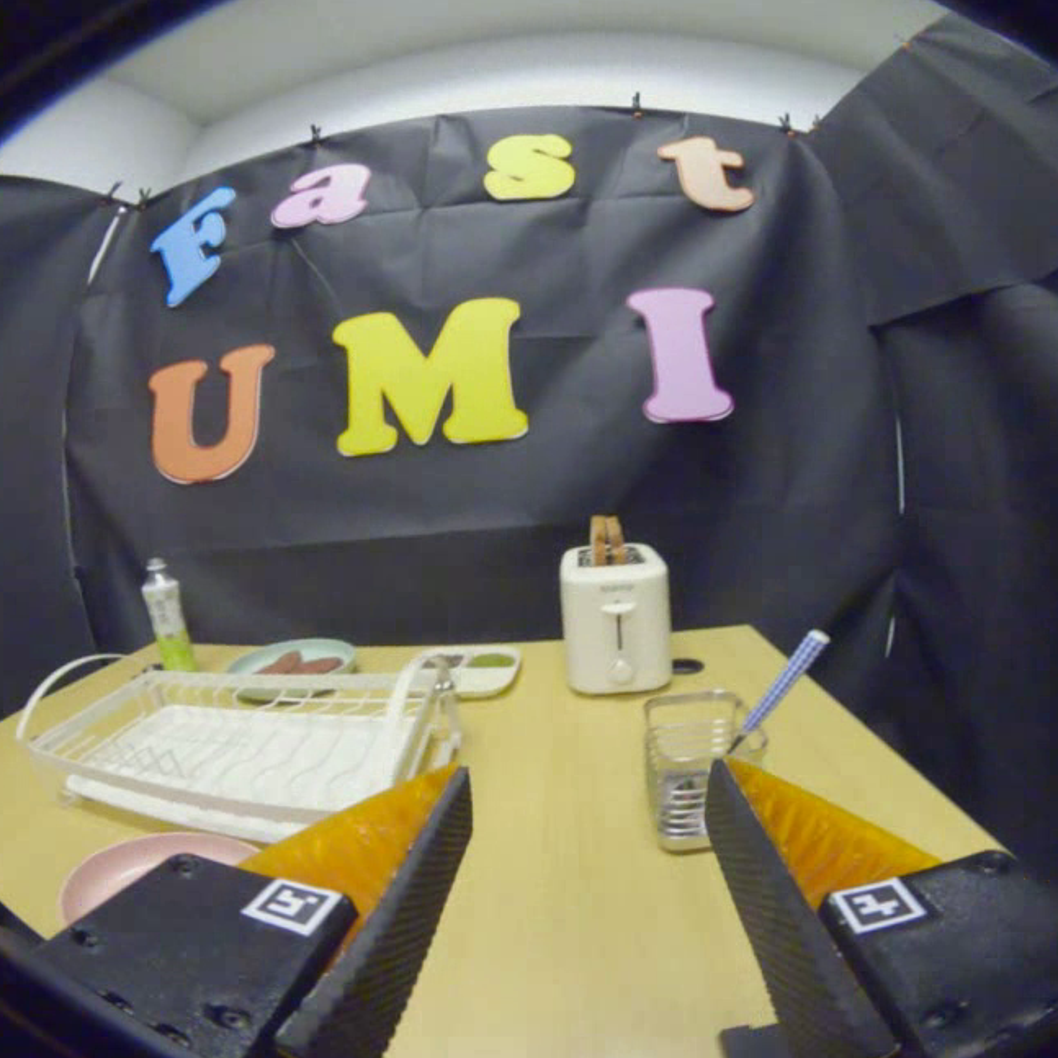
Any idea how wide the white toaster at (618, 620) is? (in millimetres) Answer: 122 millimetres
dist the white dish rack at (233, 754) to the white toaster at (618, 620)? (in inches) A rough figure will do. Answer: 18 inches
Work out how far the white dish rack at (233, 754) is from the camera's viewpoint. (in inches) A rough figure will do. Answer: 16 inches
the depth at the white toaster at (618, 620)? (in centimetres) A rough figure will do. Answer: 59 centimetres
